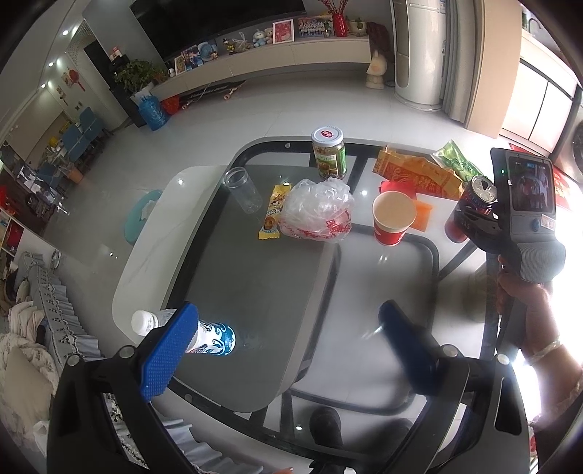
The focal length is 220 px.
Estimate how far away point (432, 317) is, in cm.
65.0
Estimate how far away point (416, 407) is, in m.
0.53
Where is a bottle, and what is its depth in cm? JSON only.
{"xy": [213, 338], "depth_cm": 31.1}
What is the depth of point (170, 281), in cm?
46.7
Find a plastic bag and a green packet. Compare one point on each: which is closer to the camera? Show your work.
Plastic bag: pixel (316, 211), depth ≈ 35.7 cm
Green packet: pixel (448, 157), depth ≈ 40.7 cm
Depths: 35.7 < 40.7
Closer: plastic bag
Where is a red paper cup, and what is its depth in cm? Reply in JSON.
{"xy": [393, 208], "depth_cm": 32.1}
